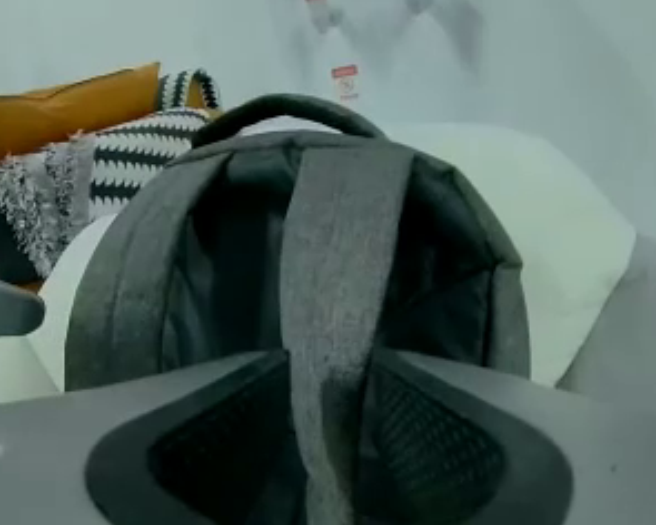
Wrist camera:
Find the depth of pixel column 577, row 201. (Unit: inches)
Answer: 8 in.
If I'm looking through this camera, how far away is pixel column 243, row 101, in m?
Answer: 0.77 m.
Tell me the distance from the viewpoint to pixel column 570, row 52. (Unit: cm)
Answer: 44 cm.
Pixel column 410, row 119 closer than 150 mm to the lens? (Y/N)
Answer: N.
